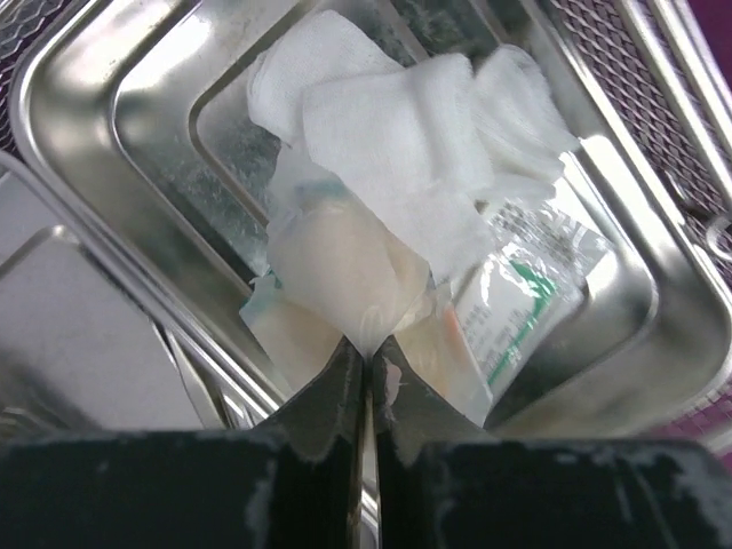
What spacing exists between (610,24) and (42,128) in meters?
0.175

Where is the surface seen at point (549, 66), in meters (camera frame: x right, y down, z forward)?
(0.064, -0.072, 0.169)

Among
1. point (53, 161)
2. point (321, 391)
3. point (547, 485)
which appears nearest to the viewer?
point (547, 485)

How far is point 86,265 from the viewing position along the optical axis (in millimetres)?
223

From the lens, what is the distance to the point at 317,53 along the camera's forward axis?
0.605ft

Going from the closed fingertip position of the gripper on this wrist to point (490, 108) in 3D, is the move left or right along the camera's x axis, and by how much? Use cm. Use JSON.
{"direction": "right", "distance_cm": 4.5}

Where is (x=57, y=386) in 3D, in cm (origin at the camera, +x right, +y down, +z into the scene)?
(-15.2, 5.5, 24.4)

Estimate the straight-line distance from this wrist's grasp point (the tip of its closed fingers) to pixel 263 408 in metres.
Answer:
0.062

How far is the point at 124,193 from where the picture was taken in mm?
192

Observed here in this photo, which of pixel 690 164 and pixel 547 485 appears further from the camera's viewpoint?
pixel 690 164

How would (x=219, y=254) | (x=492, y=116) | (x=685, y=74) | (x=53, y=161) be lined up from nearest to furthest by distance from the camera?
(x=685, y=74) → (x=53, y=161) → (x=492, y=116) → (x=219, y=254)

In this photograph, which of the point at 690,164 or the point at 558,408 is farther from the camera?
the point at 558,408

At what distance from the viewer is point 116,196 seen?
186 mm

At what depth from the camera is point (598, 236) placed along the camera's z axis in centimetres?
20.7

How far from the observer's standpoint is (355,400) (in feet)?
0.298

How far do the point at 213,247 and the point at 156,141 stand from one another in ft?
0.162

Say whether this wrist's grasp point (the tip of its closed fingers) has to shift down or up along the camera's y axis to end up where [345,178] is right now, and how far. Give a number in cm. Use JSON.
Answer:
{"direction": "up", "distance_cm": 5.5}

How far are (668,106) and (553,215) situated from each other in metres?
0.069

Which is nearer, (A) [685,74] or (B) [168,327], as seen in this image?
(A) [685,74]

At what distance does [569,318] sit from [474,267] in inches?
2.27

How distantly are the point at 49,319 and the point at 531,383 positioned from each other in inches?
9.03

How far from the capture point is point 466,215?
0.649 ft

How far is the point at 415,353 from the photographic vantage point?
13.9 centimetres

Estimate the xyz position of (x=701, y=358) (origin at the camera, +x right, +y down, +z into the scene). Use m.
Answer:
(0.130, 0.033, 0.187)

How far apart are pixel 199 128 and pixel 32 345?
13.5cm

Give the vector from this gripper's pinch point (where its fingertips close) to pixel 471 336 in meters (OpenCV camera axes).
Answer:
(0.046, 0.008, 0.067)

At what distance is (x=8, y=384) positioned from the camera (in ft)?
0.802
